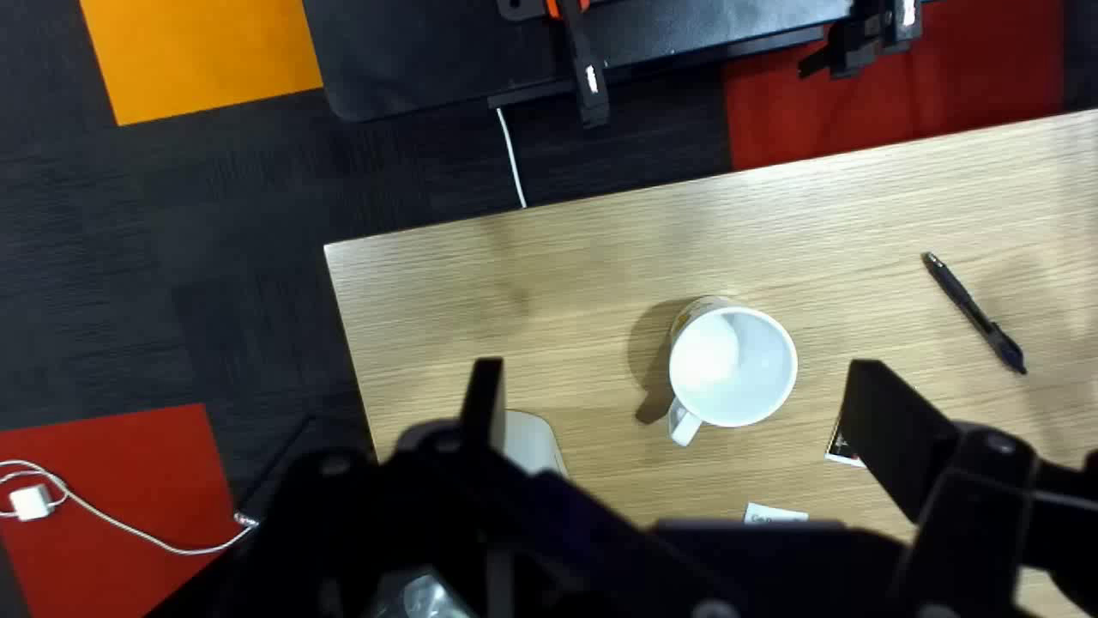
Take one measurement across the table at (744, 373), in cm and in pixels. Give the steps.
Real span ~ 31.2 cm
Edge pixels: (710, 177), (768, 505)
Span in pixels = sqrt((768 - 710)**2 + (505 - 177)**2) = 333 px
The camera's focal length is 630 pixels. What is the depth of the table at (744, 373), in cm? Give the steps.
Depth = focal length * real span / span in pixels = 630 * 31.2 / 333 = 59.0 cm
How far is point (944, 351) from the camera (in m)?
0.557
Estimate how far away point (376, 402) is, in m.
0.604
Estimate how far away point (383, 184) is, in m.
1.279
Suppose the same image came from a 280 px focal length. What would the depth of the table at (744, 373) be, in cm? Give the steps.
Depth = focal length * real span / span in pixels = 280 * 31.2 / 333 = 26.2 cm
